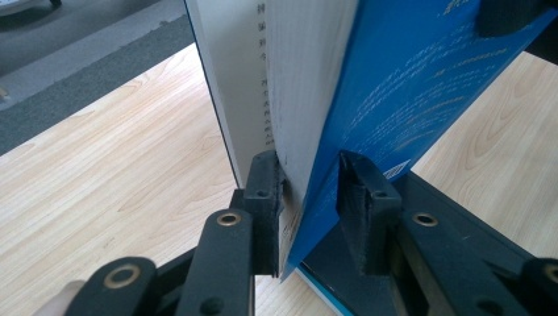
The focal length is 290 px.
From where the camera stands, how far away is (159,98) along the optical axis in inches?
17.09

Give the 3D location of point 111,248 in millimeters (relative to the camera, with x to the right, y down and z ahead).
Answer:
(-188, 102, 319)

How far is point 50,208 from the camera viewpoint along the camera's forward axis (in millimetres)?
342

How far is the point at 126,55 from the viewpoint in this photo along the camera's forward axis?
4.418 ft

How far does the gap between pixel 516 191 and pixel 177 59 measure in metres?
0.532

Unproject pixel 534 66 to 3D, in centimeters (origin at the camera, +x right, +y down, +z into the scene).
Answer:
(43.7, -15.5, 48.1)

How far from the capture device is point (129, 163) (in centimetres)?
37.5

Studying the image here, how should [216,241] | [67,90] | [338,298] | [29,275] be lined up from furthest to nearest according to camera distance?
[67,90], [29,275], [338,298], [216,241]

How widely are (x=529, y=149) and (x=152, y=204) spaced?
1.680ft

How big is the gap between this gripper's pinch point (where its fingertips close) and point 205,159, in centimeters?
28.7

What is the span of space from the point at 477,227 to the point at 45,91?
5.172ft

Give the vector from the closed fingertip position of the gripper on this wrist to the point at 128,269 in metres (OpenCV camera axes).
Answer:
(-0.041, 0.016, -0.056)

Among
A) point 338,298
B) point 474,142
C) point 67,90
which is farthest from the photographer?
point 67,90

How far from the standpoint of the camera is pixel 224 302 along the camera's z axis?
0.047m

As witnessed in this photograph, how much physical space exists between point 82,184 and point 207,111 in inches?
7.39

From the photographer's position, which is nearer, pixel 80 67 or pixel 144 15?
pixel 80 67

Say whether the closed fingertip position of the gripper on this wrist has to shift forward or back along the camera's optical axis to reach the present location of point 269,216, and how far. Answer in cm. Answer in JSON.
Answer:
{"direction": "back", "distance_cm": 3.8}

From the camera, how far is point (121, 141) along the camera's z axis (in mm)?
392

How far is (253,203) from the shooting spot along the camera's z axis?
75 millimetres

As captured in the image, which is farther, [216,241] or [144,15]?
[144,15]

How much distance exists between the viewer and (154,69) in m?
0.466

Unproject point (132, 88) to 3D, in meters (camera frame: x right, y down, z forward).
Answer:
(-0.228, -0.107, 0.443)

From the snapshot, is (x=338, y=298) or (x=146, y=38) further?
(x=146, y=38)

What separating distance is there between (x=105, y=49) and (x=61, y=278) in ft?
4.560

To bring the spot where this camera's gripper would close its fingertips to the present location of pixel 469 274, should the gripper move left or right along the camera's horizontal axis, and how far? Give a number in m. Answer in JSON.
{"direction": "right", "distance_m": 0.024}

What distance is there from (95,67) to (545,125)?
61.50 inches

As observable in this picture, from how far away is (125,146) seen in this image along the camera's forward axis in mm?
388
